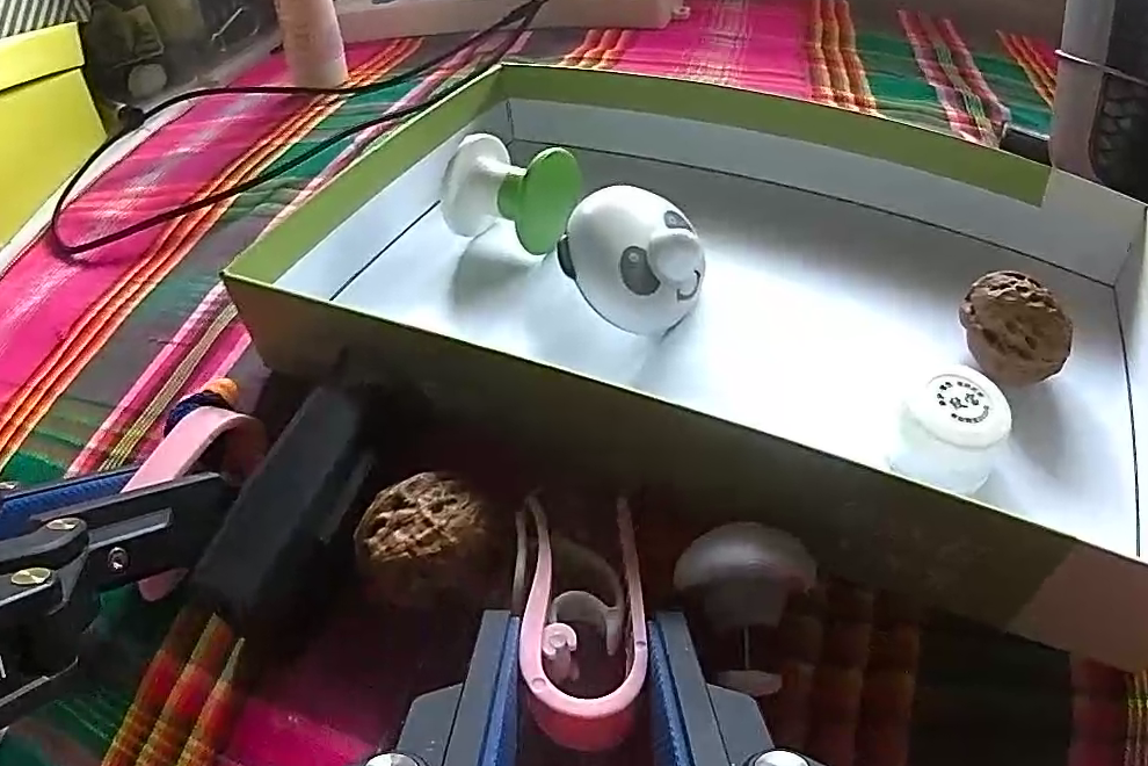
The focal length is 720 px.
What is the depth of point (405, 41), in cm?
40.7
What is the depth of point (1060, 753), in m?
0.107
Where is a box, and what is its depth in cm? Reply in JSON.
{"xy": [1125, 594], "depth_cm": 10.0}
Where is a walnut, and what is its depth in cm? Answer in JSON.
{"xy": [423, 540], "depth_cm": 12.8}
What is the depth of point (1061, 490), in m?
0.144
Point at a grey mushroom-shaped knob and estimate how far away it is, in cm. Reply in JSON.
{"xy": [745, 575], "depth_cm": 11.9}
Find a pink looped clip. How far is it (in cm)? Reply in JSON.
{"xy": [582, 638], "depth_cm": 12.2}
